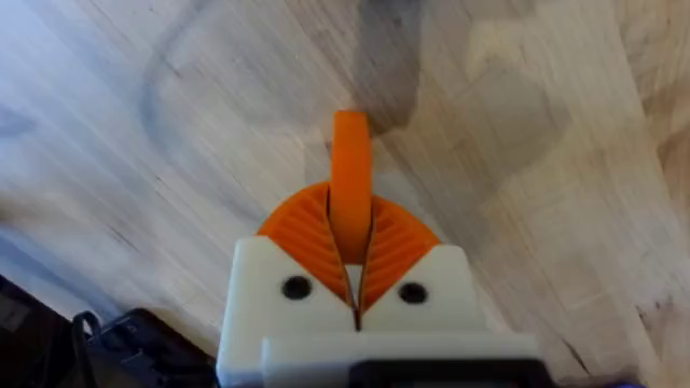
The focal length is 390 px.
The range from the camera to the spot at pixel x=530, y=261 is 11 inches.
Of the pair the small orange wedge at x=349, y=194 and the spot at pixel x=85, y=291, the one farther out is the spot at pixel x=85, y=291.
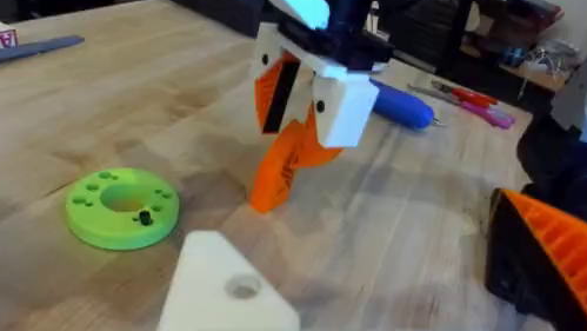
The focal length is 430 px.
The range from the camera to the wedge at x=281, y=166 is 16 inches.
Of the pair the spot at pixel x=424, y=46 and the spot at pixel x=288, y=136, the one farther out is the spot at pixel x=424, y=46.
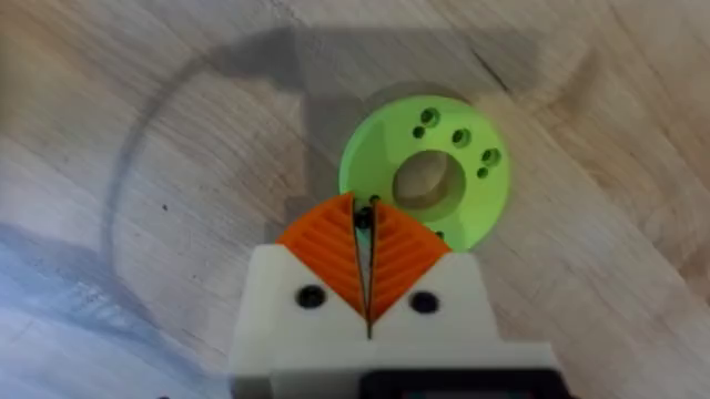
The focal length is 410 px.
The range from the camera to the spot at pixel x=244, y=215 is 8 inches.
Of the pair the spot at pixel x=361, y=317 and the green disc at x=427, y=172, the one farther out is the green disc at x=427, y=172.
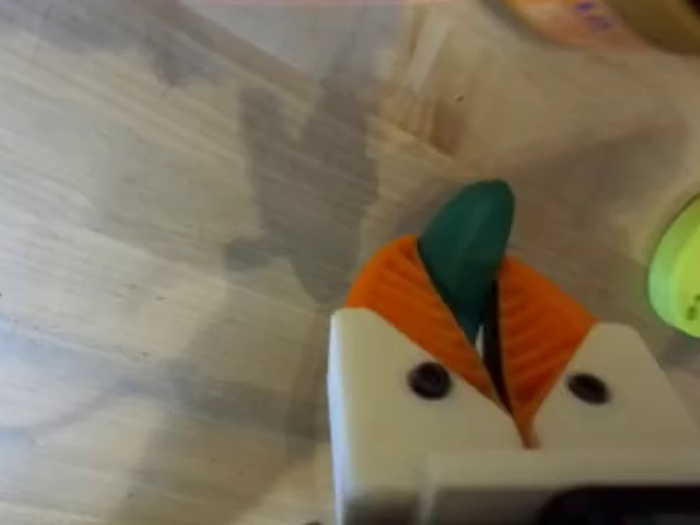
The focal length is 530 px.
The range from the camera to the bare wooden table at x=48, y=219 is 8 inches.
Of the pair the spot at pixel x=514, y=149 and the spot at pixel x=328, y=40, the one farther out is the spot at pixel x=514, y=149.
